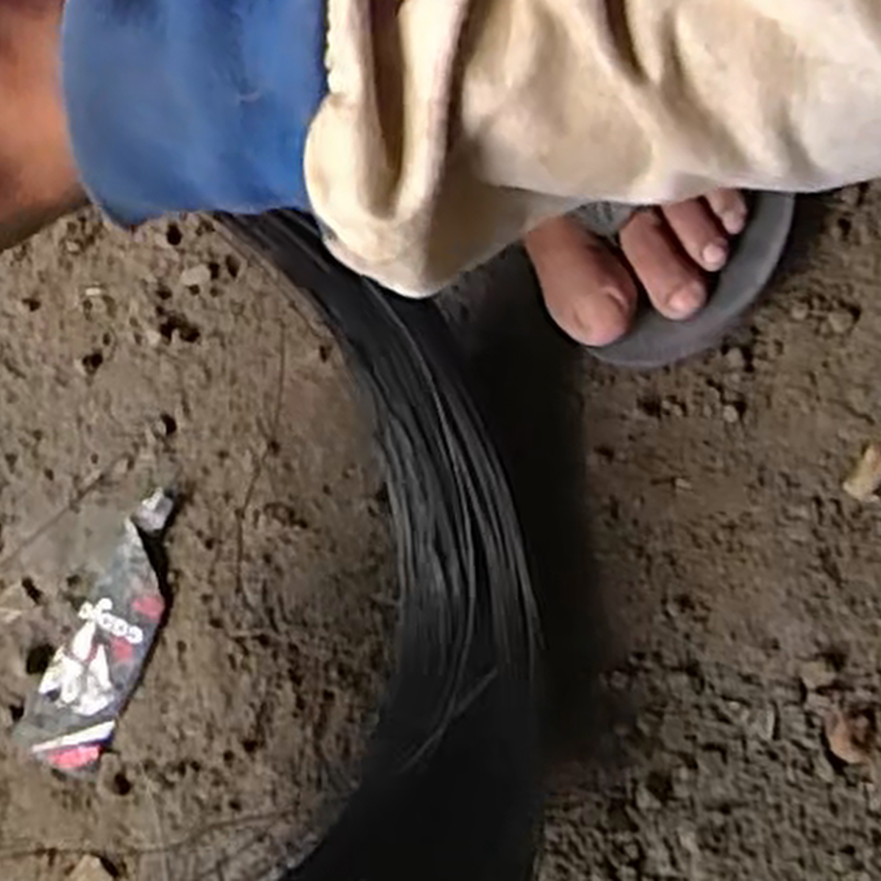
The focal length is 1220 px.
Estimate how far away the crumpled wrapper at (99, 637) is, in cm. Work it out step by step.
Edges: (174, 499), (37, 758)
Real size ≈ 11.1 cm
Size in pixels = sqrt((174 - 37)^2 + (758 - 499)^2) = 293 px
Distance = focal length * real size / size in pixels = 1220 * 11.1 / 293 = 46.2 cm
